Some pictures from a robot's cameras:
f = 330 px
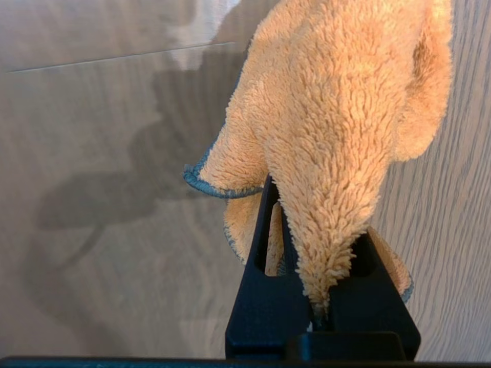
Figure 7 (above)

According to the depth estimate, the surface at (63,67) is 0.198 m from the camera.
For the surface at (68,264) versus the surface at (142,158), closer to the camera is the surface at (142,158).
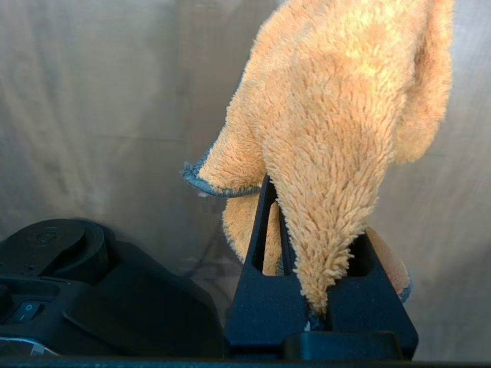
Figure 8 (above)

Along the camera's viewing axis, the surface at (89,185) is 0.523 m out.
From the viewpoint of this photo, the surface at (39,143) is 0.504 m away.
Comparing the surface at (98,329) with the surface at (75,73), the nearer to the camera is the surface at (98,329).
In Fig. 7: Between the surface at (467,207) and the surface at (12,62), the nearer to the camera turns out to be the surface at (12,62).
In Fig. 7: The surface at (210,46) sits 0.199 m from the camera.
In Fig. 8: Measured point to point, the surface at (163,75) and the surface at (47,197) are 0.282 m apart.
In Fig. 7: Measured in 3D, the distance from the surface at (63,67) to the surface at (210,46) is 0.085 m.
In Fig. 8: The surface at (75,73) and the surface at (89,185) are 0.164 m apart.
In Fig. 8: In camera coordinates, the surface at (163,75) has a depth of 0.438 m.
